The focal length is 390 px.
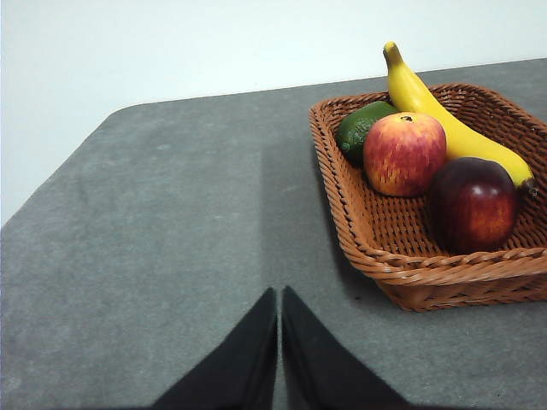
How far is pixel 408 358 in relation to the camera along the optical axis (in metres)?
0.230

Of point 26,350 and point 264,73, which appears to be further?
point 264,73

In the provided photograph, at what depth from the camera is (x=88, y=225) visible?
387 mm

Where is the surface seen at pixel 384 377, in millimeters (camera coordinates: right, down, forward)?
(59, 98, 222)

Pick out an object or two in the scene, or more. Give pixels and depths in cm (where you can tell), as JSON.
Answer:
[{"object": "green fruit", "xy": [361, 128], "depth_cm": 37.8}, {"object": "yellow banana", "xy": [445, 120]}, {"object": "brown wicker basket", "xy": [402, 255]}, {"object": "red-orange apple", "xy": [403, 154], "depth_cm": 31.6}, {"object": "dark maroon plum", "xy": [473, 203], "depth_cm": 25.3}]

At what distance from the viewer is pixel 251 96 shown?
695 millimetres

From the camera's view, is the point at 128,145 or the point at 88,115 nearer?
the point at 128,145

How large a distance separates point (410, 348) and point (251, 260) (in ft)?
0.453

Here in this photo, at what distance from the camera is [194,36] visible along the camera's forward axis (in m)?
0.654

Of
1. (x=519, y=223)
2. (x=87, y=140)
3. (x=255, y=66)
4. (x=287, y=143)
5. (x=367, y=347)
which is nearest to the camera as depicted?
(x=367, y=347)

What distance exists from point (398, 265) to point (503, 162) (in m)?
0.163

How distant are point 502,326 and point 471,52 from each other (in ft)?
2.005

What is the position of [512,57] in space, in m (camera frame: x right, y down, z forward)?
(0.423, -0.270, 0.709)

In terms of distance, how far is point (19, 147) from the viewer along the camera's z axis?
73.5 centimetres

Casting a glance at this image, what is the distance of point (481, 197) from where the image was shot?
0.253 metres

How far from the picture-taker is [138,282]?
31.0 cm

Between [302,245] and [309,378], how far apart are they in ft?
0.830

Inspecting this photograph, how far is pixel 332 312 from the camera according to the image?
26.4 cm
